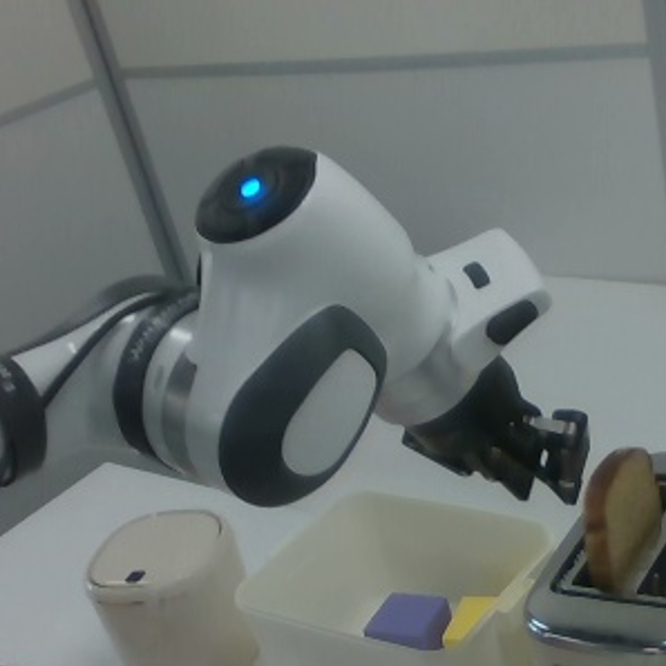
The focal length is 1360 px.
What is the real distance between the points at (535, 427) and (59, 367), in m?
0.30
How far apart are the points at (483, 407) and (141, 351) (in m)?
0.21
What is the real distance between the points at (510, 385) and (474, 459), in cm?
7.8
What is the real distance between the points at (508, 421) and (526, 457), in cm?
6.5
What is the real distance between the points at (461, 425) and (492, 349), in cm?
5.6
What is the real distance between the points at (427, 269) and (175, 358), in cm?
15.3
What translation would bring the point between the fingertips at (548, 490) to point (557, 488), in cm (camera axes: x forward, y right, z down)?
-3.8, 0.3, 0.0
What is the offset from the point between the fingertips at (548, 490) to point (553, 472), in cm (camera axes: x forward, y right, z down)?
-5.8, -0.1, -1.0
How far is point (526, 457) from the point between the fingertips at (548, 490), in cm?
6.9
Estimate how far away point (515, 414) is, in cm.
84.6
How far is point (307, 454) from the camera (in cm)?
70.1
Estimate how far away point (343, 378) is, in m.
0.70
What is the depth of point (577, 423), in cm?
85.9
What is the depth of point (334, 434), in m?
0.71
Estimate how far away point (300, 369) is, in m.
0.68
